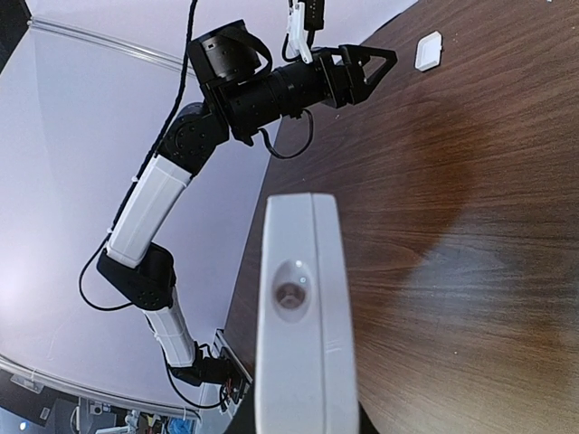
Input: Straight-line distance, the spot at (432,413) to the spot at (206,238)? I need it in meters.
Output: 0.736
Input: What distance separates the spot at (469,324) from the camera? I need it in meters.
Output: 0.212
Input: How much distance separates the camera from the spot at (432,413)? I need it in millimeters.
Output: 206
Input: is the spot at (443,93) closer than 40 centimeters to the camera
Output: yes
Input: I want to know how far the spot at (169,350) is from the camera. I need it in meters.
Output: 0.525
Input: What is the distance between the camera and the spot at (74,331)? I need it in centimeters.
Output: 66.7
